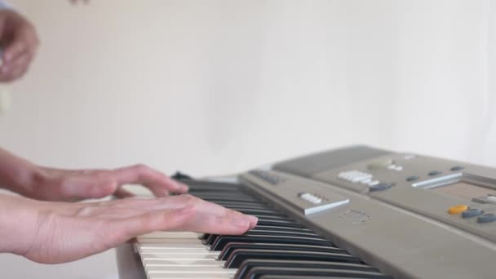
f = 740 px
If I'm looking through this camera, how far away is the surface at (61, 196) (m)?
About 0.689 m.
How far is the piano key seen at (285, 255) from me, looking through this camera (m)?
About 0.470 m.
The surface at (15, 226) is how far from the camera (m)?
About 0.467 m.
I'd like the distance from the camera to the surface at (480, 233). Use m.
About 0.456 m.
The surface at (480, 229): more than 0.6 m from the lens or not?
No.
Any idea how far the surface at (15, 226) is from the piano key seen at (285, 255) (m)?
About 0.171 m.
